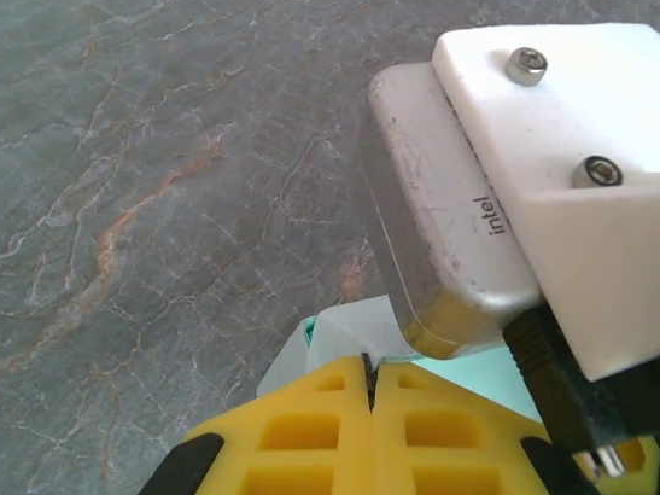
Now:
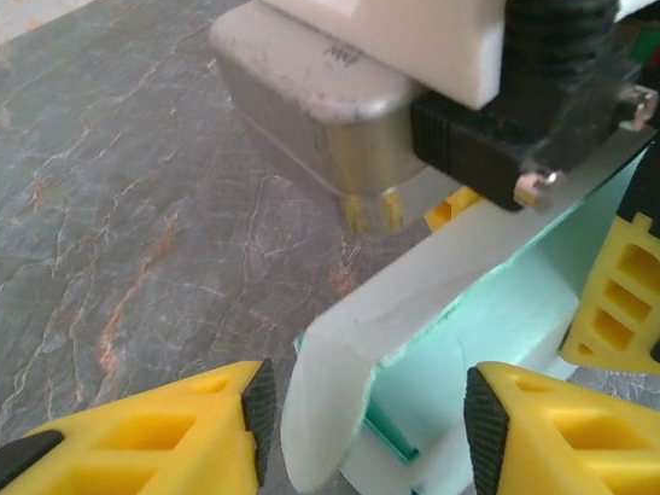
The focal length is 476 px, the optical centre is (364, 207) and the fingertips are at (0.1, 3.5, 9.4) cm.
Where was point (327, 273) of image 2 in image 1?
[340, 263]
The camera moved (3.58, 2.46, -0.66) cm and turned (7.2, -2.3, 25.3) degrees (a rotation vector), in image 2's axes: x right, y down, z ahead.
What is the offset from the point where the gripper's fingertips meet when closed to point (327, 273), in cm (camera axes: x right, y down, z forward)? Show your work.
In image 1: (340, 263)
Lens distortion: small
Corrected for the turn = (340, 263) rotated by (-7.2, 2.3, -25.3) degrees = (398, 324)
Parallax in x = 398 − 327 = 71 px
Pixels from centre = 398 − 364 = 34 px
Depth = (focal length × move right − pixels from centre × move ahead) ÷ parallax = (476 × 3.58 − 34 × (-0.66)) ÷ 71 = (1704.08 − (-22.44)) ÷ 71 = 1726.52 ÷ 71 = 24.3 cm
Right of the camera = (x − centre x) × depth ÷ focal length = (327 − 364) × 24.3 ÷ 476 = -1.9 cm
Down from the camera = (y − centre y) × depth ÷ focal length = (273 − 207) × 24.3 ÷ 476 = 3.4 cm
Offset = (right, down, depth) − fingertips = (-1.9, 3.4, 24.3) − (0.1, 3.5, 9.4) = (-2.0, -0.1, 14.9) cm
Would closing now pinch that exact spot? no
